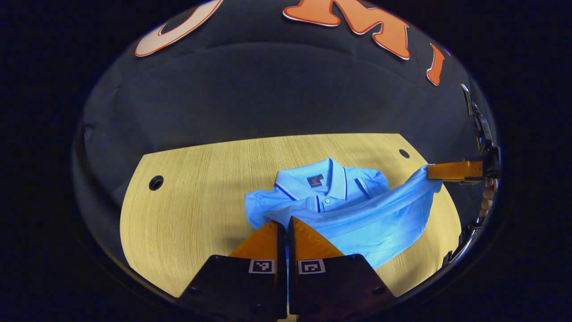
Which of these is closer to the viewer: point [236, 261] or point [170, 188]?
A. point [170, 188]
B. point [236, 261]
B. point [236, 261]
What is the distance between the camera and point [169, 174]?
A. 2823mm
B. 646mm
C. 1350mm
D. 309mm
D. 309mm
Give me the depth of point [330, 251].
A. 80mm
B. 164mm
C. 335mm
A. 80mm
